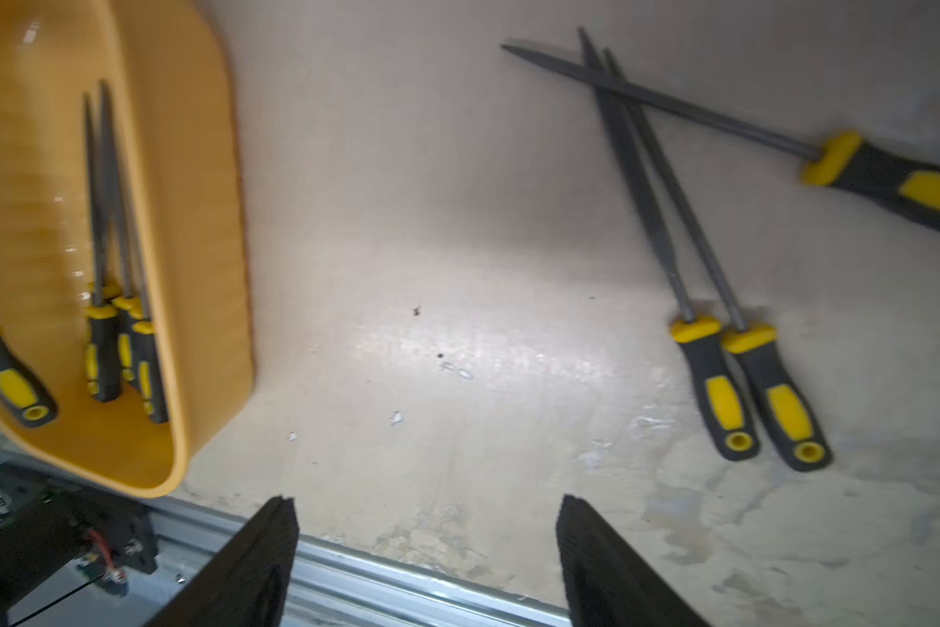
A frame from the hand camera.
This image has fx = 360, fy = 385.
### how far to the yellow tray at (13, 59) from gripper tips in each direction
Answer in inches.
9.2 in left, 4.7 in up, 7.0 in forward

